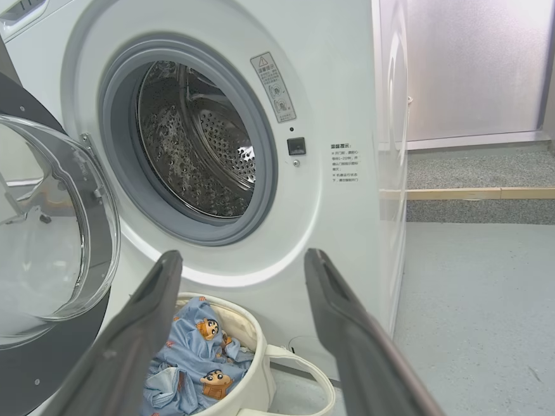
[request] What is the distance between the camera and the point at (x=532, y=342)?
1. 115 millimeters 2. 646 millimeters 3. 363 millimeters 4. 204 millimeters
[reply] 2. 646 millimeters
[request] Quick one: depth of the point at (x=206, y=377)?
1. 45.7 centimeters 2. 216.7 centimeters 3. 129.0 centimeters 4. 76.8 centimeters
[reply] 1. 45.7 centimeters
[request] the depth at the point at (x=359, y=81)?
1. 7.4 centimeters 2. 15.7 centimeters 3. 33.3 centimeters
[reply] 3. 33.3 centimeters
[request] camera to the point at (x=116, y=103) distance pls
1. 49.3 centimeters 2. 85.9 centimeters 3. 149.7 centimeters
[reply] 1. 49.3 centimeters
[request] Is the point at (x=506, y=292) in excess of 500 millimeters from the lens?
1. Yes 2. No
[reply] 1. Yes
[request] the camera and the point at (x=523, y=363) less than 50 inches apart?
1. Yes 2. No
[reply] 1. Yes
